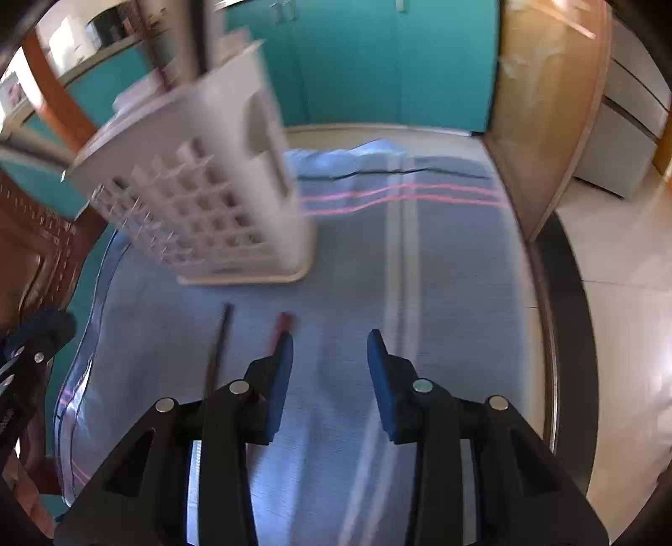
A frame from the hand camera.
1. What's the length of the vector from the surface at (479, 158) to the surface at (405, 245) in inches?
That's roughly 41.8 inches.
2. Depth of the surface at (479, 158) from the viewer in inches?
Looks like 36.1 inches.
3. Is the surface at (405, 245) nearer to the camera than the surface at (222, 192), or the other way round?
The surface at (222, 192) is closer to the camera.
